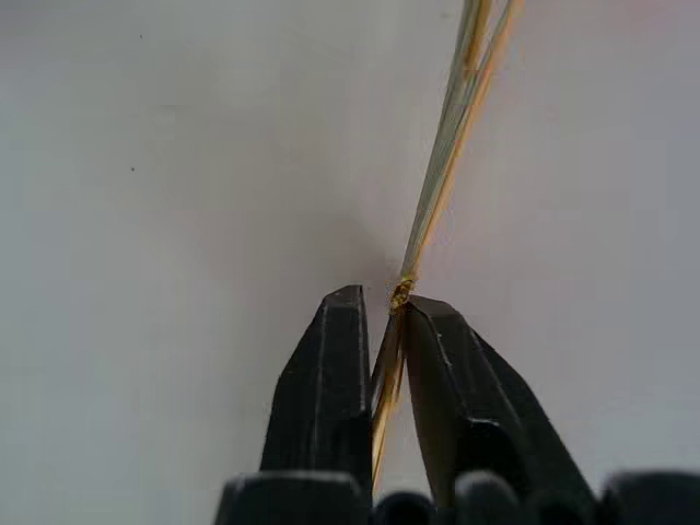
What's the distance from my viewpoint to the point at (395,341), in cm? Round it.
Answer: 10
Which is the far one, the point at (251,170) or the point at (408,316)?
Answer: point at (251,170)
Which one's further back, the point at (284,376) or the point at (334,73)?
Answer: point at (334,73)
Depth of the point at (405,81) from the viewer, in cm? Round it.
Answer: 12
